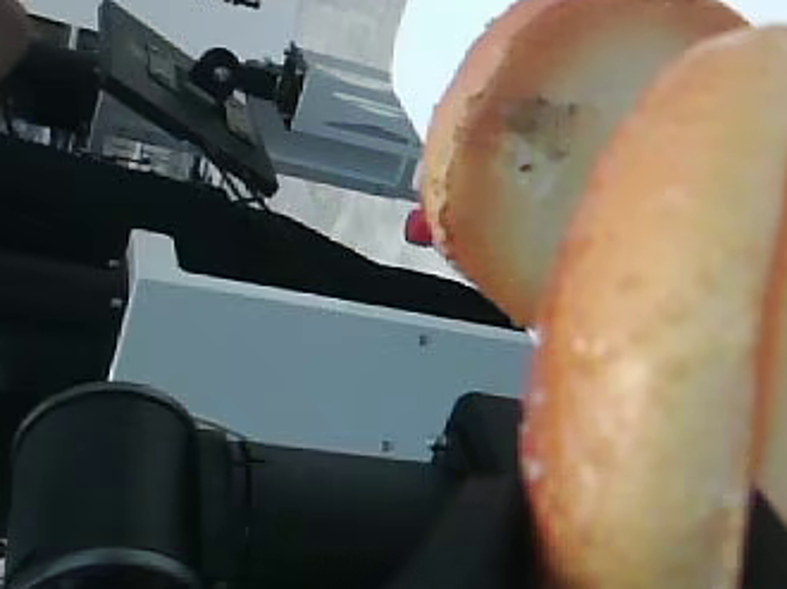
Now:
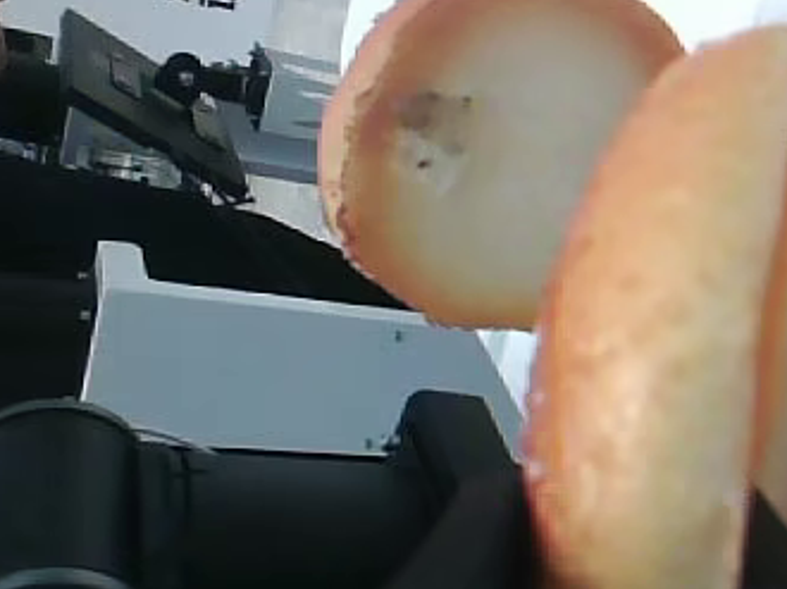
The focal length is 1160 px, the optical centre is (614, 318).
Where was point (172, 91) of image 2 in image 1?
[207, 86]
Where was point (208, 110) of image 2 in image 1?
[240, 107]
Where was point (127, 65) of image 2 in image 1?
[163, 58]
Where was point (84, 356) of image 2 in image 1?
[114, 344]
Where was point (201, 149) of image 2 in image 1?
[234, 144]
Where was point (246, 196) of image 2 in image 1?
[273, 194]
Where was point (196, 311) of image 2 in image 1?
[226, 304]
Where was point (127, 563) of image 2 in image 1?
[187, 547]
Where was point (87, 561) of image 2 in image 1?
[148, 542]
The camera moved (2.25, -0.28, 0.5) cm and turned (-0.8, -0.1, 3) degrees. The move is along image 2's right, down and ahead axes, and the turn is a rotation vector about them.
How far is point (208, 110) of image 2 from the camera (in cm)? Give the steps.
Match in image 1: (240, 107)
Lens distortion: small
Corrected for the turn = (240, 107) rotated by (0.8, 0.1, -3) degrees = (230, 110)
Shift in x = 230 - 208 = 22 px
Pixels from centre = 230 - 614 = -384 px
Depth = (focal length * move right - pixels from centre * move ahead) / shift = (1160 * 2.25 - (-384) * 0.5) / 22 = (2610 - (-192)) / 22 = 2802 / 22 = 127.4 cm
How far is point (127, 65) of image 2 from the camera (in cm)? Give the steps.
Match in image 1: (163, 58)
Lens distortion: small
Corrected for the turn = (163, 58) rotated by (0.8, 0.1, -3) degrees = (150, 65)
Shift in x = 150 - 127 = 23 px
Pixels from centre = 150 - 614 = -464 px
Depth = (focal length * move right - pixels from centre * move ahead) / shift = (1160 * 2.25 - (-464) * 0.5) / 23 = (2610 - (-232)) / 23 = 2842 / 23 = 123.6 cm
